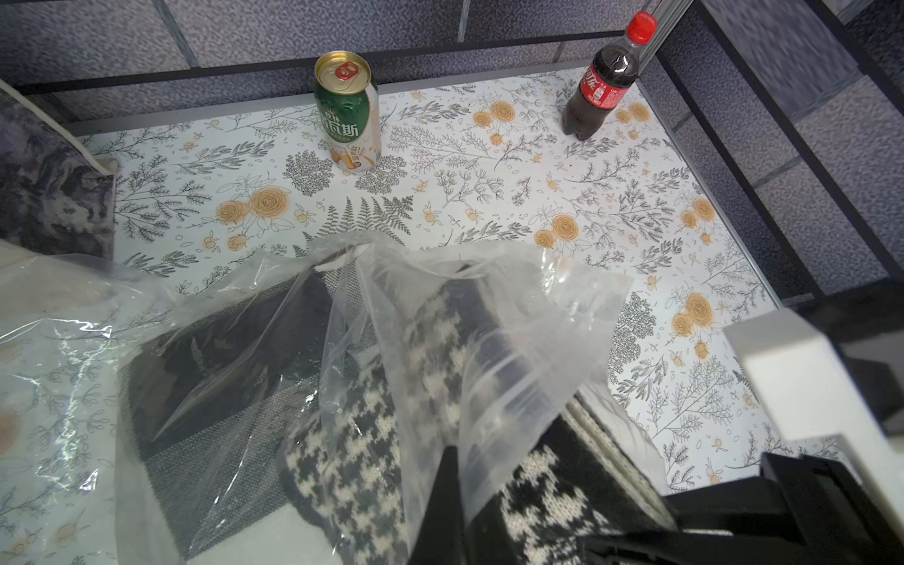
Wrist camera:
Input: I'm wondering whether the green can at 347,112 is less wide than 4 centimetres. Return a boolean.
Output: False
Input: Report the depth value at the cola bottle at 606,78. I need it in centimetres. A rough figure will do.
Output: 42 centimetres
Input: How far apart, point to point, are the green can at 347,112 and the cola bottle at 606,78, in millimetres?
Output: 337 millimetres
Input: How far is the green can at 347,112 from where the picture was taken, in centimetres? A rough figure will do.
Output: 32 centimetres
